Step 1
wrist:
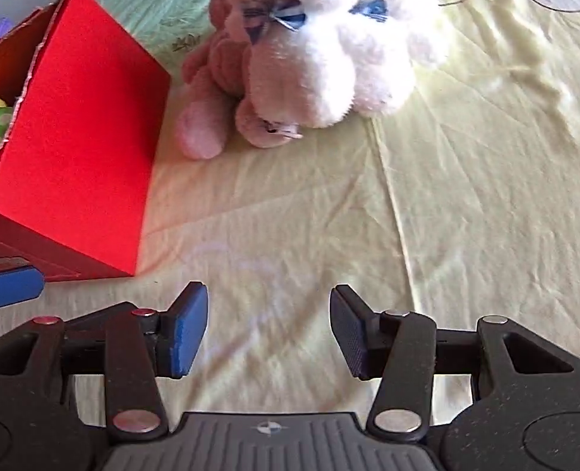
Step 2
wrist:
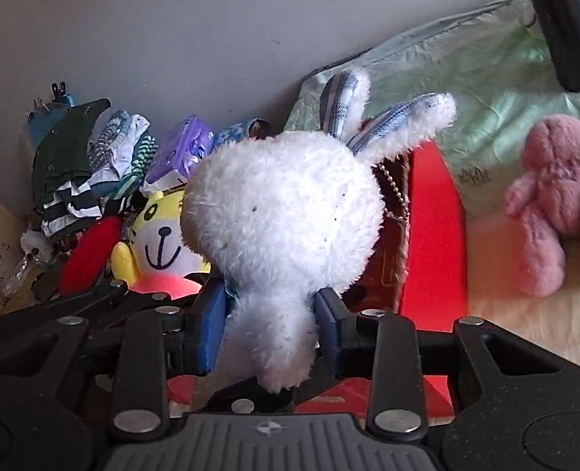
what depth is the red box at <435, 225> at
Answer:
About 0.289 m
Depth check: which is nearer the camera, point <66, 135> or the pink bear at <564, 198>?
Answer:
The pink bear at <564, 198>
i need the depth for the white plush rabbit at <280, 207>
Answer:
About 0.127 m
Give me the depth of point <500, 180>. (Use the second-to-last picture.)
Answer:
About 0.223 m
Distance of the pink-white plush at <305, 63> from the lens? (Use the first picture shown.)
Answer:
About 0.220 m
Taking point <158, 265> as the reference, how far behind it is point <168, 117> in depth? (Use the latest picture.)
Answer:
About 0.593 m
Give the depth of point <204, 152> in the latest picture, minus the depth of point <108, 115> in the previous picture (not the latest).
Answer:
0.484 m
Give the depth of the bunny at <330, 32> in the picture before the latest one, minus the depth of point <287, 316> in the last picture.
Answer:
0.092 m
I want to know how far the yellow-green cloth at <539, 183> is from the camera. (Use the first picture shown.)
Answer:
About 0.211 m
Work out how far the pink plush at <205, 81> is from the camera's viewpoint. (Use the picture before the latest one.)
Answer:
About 0.311 m
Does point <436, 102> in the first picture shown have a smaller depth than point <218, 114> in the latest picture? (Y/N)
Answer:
Y
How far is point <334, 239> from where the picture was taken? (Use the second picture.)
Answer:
About 0.131 m
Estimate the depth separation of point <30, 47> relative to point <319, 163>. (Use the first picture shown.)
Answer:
About 0.049 m
